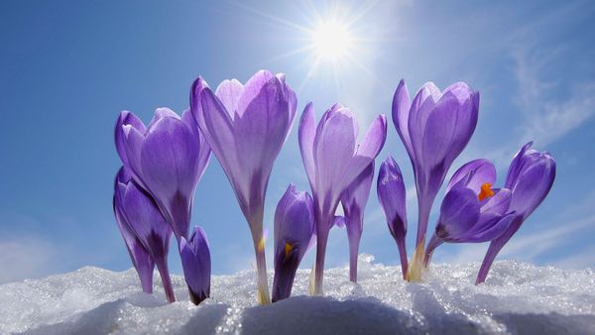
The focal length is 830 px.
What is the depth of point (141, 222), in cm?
39.4
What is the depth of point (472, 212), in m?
0.382
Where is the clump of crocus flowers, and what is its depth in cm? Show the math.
Pixel: (327, 174)
Opposite edges: (116, 183), (553, 177)
Apparent size = sqrt((553 - 116)^2 + (183 - 177)^2) = 437 px
Physical size: about 20.3 cm
Depth = focal length * physical size / apparent size = 830 * 20.3 / 437 = 38.6 cm
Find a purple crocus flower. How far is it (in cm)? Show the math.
Pixel: (248, 142)
Opposite edges: (236, 80), (264, 302)
Apparent size = sqrt((264 - 236)^2 + (302 - 80)^2) = 224 px
Physical size: about 9.7 cm
Depth = focal length * physical size / apparent size = 830 * 9.7 / 224 = 35.9 cm
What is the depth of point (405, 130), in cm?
40.9
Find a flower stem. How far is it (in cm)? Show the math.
Pixel: (260, 264)
Opposite edges: (260, 216), (264, 304)
Apparent size = sqrt((264 - 260)^2 + (304 - 216)^2) = 88 px
Physical size: about 3.9 cm
Depth = focal length * physical size / apparent size = 830 * 3.9 / 88 = 36.8 cm
